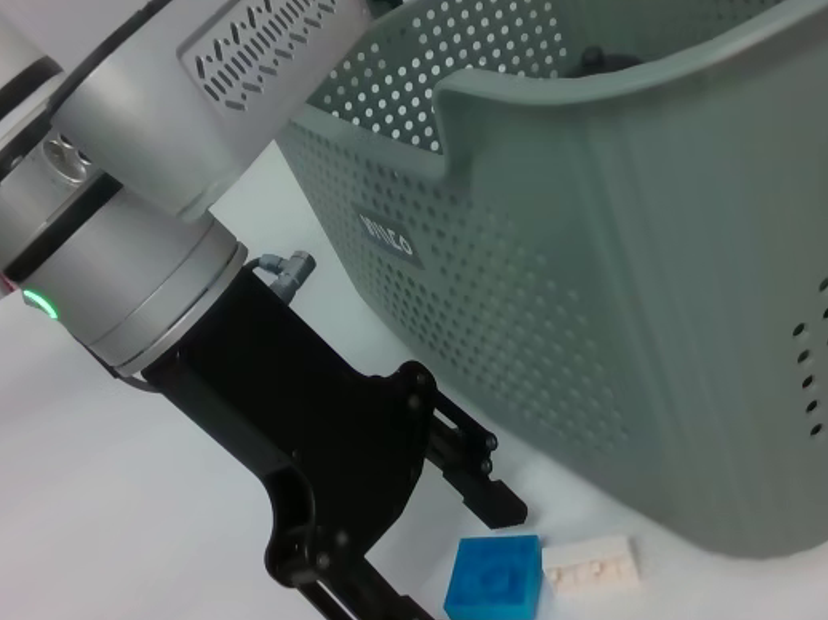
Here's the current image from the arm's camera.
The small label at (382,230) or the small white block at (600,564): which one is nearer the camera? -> small white block
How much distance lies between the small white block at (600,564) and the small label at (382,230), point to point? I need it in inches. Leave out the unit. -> 6.1
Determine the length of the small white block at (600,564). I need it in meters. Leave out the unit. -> 0.031
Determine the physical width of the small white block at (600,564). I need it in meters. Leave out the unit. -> 0.017
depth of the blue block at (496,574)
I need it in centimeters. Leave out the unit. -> 35.7
